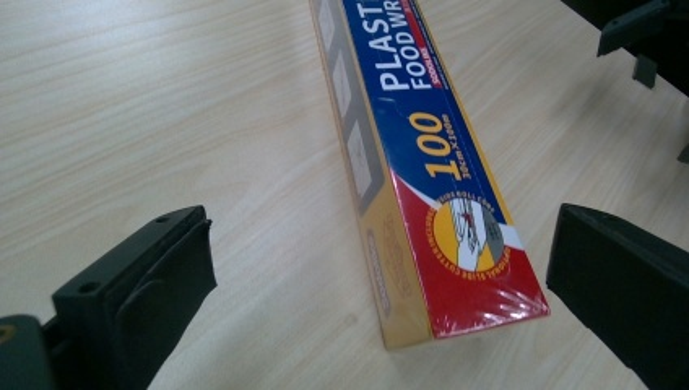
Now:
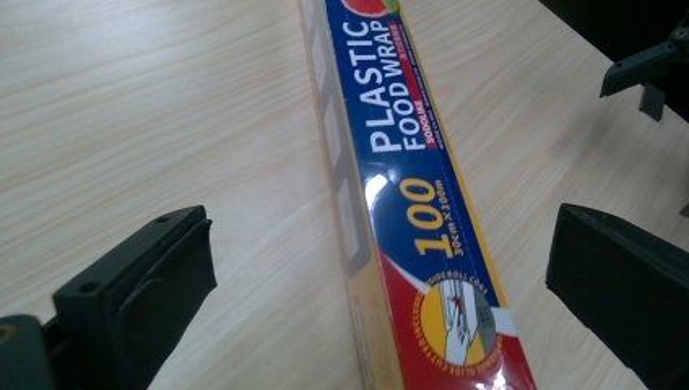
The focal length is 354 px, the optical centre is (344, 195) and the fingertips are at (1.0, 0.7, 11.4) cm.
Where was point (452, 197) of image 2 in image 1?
[458, 129]
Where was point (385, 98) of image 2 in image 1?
[393, 45]
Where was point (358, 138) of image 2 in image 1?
[368, 78]
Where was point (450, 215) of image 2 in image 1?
[457, 144]
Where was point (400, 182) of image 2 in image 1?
[409, 116]
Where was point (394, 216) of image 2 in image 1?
[405, 144]
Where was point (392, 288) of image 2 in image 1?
[406, 203]
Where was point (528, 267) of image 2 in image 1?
[531, 213]
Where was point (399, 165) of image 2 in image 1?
[407, 101]
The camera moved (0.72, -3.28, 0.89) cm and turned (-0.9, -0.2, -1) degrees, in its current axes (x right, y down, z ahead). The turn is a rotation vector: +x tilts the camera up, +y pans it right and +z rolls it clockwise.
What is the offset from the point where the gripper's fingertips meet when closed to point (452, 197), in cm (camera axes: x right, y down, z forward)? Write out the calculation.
Match in image 1: (458, 129)
Lens distortion: small
Corrected for the turn = (458, 129) rotated by (0.9, 0.2, 1) degrees = (461, 125)
Parallax in y = 125 - 197 = -72 px
Pixels from centre = 125 - 195 = -70 px
Depth = (focal length * move down - pixels from centre * move ahead) / parallax = (354 * (-3.28) - (-70) * 0.89) / (-72) = (-1161.12 - (-62.3)) / (-72) = -1098.82 / (-72) = 15.3 cm
Right of the camera = (x - centre x) * depth / focal length = (452 - 344) * 15.3 / 354 = 4.7 cm
Down from the camera = (y - centre y) * depth / focal length = (197 - 195) * 15.3 / 354 = 0.1 cm
Offset = (right, down, depth) - fingertips = (4.7, 0.1, 15.3) - (1.0, 0.7, 11.4) = (3.7, -0.6, 3.9) cm
If I closed now, would that point be between the fingertips? no
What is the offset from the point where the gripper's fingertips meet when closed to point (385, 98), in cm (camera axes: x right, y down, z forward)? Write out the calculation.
Match in image 1: (393, 45)
Lens distortion: small
Corrected for the turn = (393, 45) rotated by (0.9, 0.2, 1) degrees = (397, 39)
Parallax in y = 39 - 98 = -59 px
Pixels from centre = 39 - 195 = -156 px
Depth = (focal length * move down - pixels from centre * move ahead) / parallax = (354 * (-3.28) - (-156) * 0.89) / (-59) = (-1161.12 - (-138.84)) / (-59) = -1022.28 / (-59) = 17.3 cm
Right of the camera = (x - centre x) * depth / focal length = (385 - 344) * 17.3 / 354 = 2.0 cm
Down from the camera = (y - centre y) * depth / focal length = (98 - 195) * 17.3 / 354 = -4.7 cm
Offset = (right, down, depth) - fingertips = (2.0, -4.7, 17.3) - (1.0, 0.7, 11.4) = (1.0, -5.4, 5.9) cm
If I closed now, would that point be between the fingertips? no
